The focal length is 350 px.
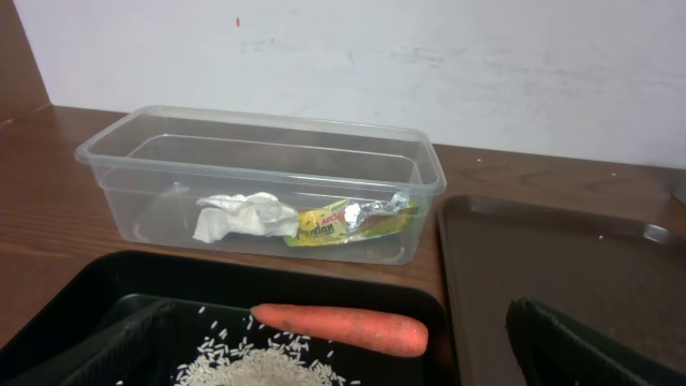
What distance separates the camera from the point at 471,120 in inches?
23.72

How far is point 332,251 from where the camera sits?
0.340 meters

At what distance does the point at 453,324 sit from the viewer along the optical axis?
11.32 inches

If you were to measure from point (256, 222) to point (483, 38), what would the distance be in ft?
1.467

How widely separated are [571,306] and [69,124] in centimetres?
74.0

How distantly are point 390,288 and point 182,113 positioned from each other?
0.981 ft

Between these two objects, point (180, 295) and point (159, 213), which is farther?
point (159, 213)

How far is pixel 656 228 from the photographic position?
1.398 ft

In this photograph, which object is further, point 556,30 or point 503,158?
point 503,158

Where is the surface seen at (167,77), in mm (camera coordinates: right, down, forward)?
(-302, -197, 587)

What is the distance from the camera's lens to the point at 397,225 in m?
0.319

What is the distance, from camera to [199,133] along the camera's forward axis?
402mm

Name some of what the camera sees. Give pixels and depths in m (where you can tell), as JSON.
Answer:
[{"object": "carrot", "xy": [343, 328], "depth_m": 0.259}, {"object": "clear tub", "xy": [128, 145]}, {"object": "crumpled white paper", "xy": [247, 214], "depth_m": 0.317}, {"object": "wrapper", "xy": [348, 219], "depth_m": 0.314}]

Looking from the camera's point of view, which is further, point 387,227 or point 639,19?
point 639,19

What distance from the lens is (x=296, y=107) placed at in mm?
605

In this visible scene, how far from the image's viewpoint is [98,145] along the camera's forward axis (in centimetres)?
30.9

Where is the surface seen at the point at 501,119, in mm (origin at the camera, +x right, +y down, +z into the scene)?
(268, -128, 598)

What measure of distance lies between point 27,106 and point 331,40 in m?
0.528
